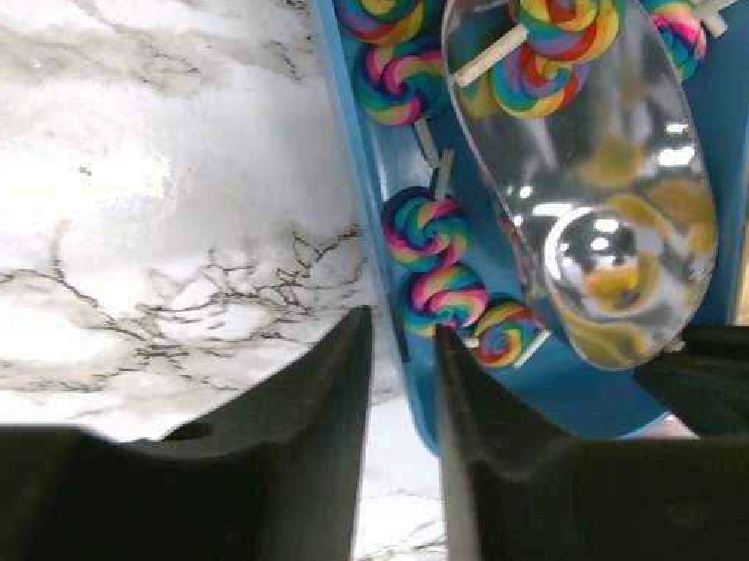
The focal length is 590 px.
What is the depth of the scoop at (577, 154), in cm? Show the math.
True size ~ 5.3 cm
Endpoints: (489, 188), (689, 112)
Size in the image = sqrt((689 - 489)**2 + (188 - 112)**2) = 214 px
Depth = focal length * true size / size in the image = 590 * 5.3 / 214 = 14.6 cm
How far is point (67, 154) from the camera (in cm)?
14.9
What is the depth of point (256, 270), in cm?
17.7
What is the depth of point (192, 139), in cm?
15.5
